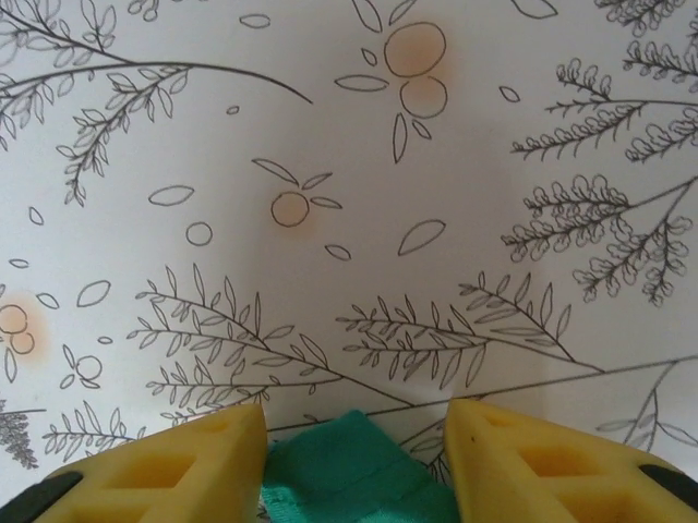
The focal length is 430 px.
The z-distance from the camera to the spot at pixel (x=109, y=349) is 0.104 m.
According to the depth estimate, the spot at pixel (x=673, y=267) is 0.085 m from the camera.
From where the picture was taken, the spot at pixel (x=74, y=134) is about 0.101 m away.
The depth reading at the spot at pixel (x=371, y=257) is 0.093 m.
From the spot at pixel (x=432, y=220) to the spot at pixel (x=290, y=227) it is 0.031 m.
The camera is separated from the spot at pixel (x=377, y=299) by 0.094 m.
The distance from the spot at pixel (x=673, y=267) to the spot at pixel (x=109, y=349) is 0.128 m.
